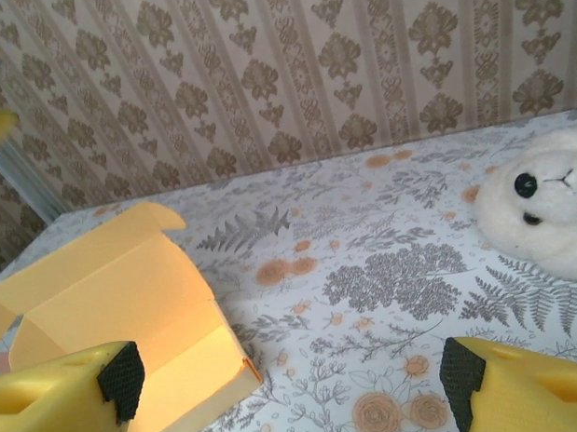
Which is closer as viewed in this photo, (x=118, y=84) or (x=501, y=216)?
(x=501, y=216)

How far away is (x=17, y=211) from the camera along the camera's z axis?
85.1 centimetres

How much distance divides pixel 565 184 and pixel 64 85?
2.676 ft

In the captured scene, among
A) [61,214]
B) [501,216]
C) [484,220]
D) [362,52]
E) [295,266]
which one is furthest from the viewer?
[61,214]

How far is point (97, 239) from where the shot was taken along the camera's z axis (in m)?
0.330

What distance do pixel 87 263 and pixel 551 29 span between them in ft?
2.171

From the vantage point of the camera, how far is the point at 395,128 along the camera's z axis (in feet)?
2.110

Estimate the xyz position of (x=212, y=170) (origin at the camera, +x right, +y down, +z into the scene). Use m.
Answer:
(-0.160, -0.095, 0.771)

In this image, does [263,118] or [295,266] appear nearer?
[295,266]

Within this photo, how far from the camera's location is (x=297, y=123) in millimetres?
670

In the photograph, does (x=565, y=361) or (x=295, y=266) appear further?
(x=295, y=266)

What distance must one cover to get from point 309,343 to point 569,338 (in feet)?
0.733

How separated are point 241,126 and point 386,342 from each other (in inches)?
19.27

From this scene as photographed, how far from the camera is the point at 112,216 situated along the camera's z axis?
0.778m

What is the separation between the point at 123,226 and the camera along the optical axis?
336 mm

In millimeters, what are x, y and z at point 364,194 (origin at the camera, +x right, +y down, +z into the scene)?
(112, -33, 543)

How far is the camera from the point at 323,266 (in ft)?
1.480

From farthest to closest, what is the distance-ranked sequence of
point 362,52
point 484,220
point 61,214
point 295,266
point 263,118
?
point 61,214, point 263,118, point 362,52, point 295,266, point 484,220

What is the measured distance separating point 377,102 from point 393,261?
31.8cm

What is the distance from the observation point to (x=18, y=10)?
631mm

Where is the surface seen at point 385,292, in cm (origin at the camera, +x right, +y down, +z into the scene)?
(10.4, 8.2, 39.0)

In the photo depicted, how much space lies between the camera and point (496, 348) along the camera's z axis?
82 millimetres

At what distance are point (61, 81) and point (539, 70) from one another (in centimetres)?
83.7
